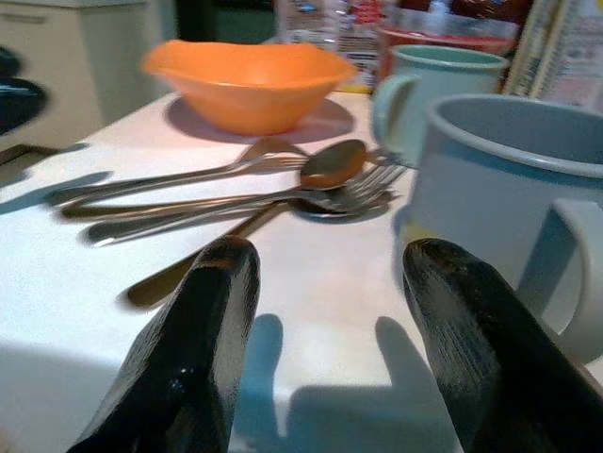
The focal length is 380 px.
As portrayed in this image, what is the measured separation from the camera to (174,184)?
0.247m

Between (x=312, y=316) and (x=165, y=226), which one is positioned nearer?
(x=312, y=316)

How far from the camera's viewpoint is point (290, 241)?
202 mm

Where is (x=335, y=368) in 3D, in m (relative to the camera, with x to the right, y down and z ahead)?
(0.013, 0.053, 0.139)

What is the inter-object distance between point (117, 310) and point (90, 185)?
0.381 ft

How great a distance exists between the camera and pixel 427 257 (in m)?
0.089

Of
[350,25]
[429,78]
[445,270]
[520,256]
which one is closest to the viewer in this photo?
[445,270]

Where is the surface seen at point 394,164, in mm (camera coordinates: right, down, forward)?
(71, -45, 292)

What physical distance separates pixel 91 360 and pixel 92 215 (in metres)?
0.098

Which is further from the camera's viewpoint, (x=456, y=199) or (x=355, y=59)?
(x=355, y=59)

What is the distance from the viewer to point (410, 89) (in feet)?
0.852

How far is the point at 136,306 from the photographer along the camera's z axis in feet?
0.520

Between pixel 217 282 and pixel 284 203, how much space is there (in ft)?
0.515

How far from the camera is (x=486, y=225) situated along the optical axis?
12.7cm

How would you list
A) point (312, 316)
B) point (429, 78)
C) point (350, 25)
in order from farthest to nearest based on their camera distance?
1. point (350, 25)
2. point (429, 78)
3. point (312, 316)

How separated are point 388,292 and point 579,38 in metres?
0.327

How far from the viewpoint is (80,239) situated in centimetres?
19.4

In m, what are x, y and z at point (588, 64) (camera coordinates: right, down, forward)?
(0.261, -0.144, 0.346)

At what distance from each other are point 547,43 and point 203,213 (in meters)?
0.359

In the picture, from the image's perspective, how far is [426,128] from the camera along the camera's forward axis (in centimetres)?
14.7

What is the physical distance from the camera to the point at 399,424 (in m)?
0.127

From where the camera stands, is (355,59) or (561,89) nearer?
(561,89)
